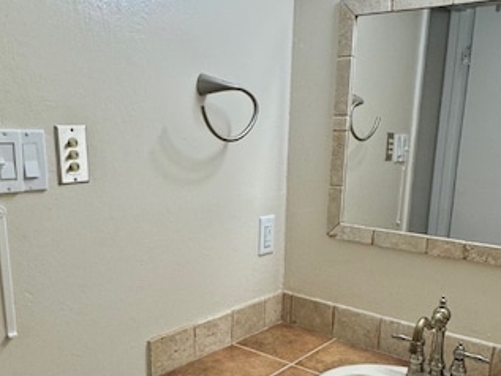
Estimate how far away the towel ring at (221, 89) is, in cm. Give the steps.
Edges: (226, 81), (226, 145)
Physical span ~ 16.2 cm
Span in pixels = 145 - 81 = 64 px
Focal length ~ 530 px
Distance from the camera = focal length * physical span / span in pixels = 530 * 16.2 / 64 = 134.2 cm
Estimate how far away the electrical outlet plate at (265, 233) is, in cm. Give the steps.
Edges: (267, 215), (265, 256)
Physical span ~ 13.1 cm
Span in pixels = sqrt((267 - 265)**2 + (256 - 215)**2) = 41 px
Distance from the camera = focal length * physical span / span in pixels = 530 * 13.1 / 41 = 169.3 cm
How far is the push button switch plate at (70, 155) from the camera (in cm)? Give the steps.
Edges: (70, 125), (74, 185)
Physical span ~ 12.7 cm
Span in pixels = sqrt((74 - 70)**2 + (185 - 125)**2) = 60 px
Distance from the camera = focal length * physical span / span in pixels = 530 * 12.7 / 60 = 112.2 cm
